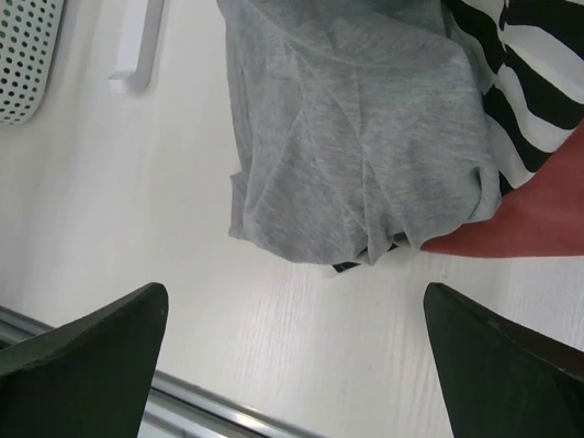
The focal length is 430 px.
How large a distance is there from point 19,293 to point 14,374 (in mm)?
520

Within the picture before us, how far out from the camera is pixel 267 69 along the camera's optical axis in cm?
33.4

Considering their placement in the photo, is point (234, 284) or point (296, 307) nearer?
point (296, 307)

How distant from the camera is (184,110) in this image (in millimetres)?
413

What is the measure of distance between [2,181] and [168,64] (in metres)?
0.294

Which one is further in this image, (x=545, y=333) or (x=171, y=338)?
(x=171, y=338)

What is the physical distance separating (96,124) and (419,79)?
382 millimetres

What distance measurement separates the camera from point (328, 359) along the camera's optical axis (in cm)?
31.3

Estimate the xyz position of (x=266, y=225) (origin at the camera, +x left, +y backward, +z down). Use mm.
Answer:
(17, -287, 4)

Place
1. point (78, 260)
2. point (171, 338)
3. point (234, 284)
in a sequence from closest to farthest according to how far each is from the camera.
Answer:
point (234, 284), point (171, 338), point (78, 260)

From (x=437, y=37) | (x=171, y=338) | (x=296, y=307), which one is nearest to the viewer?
(x=437, y=37)

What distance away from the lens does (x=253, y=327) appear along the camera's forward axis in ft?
1.140

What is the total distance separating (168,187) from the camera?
0.412 metres

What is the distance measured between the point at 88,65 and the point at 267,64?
0.834 ft

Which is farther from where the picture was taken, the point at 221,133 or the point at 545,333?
the point at 221,133

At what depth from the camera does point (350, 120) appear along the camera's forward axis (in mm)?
237

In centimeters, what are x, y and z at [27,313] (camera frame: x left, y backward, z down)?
(30.3, -49.7, 10.9)

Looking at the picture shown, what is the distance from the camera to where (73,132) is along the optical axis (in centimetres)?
49.4

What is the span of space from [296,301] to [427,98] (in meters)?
0.183

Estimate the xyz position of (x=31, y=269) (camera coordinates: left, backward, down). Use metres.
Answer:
(0.302, -0.503, 0.059)

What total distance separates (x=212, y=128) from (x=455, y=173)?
24.3cm

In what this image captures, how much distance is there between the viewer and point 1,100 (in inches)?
18.69

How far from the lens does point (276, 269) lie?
1.128 ft
